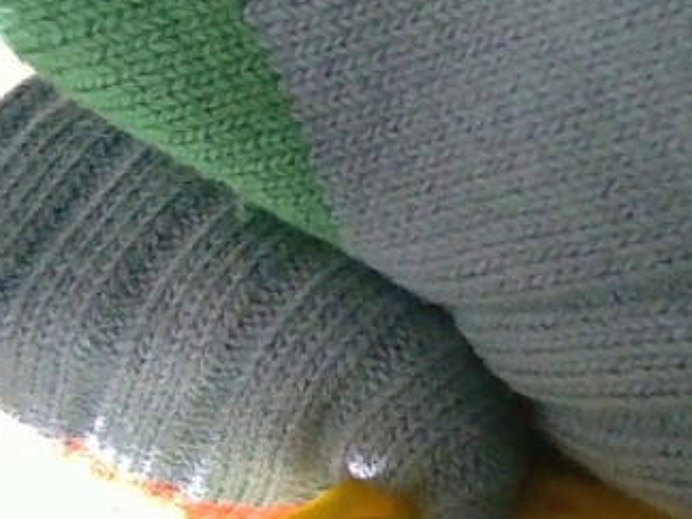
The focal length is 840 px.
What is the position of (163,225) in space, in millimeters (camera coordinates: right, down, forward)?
(-17, -3, 83)

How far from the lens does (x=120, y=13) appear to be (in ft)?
0.222

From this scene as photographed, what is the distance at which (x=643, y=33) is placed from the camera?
0.054 meters

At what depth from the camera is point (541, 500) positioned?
8.1cm

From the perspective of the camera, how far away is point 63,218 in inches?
3.36

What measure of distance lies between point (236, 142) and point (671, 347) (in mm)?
40

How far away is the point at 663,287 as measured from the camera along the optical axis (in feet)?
0.205

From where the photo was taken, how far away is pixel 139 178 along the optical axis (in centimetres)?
8.4

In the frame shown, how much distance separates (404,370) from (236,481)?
0.022 m

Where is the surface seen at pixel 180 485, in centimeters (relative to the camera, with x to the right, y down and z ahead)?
(-1.6, 2.3, 8.8)

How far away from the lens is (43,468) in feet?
0.980

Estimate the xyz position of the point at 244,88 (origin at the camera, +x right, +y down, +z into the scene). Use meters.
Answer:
(-0.008, -0.014, 0.070)

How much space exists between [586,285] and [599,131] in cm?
1.3

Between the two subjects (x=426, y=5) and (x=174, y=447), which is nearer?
(x=426, y=5)

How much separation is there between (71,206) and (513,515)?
5.2 centimetres

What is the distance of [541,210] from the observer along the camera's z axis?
0.064 meters

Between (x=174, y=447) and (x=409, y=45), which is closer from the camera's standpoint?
(x=409, y=45)

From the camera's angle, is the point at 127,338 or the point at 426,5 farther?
the point at 127,338

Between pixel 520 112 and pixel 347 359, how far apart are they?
2.9 centimetres

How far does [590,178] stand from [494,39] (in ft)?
0.041

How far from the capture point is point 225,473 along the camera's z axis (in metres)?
0.086
